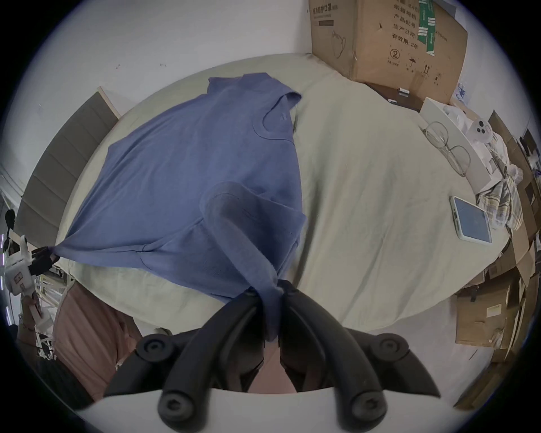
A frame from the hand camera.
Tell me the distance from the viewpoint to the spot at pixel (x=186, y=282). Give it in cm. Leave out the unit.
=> 14.4
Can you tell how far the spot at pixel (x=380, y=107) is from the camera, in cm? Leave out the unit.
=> 25.8
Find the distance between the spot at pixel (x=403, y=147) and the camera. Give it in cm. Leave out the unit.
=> 20.0
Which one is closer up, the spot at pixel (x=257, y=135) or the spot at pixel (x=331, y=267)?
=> spot at pixel (x=331, y=267)
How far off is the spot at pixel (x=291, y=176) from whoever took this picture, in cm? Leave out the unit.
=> 18.7
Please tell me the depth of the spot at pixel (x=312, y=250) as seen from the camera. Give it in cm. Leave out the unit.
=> 15.7
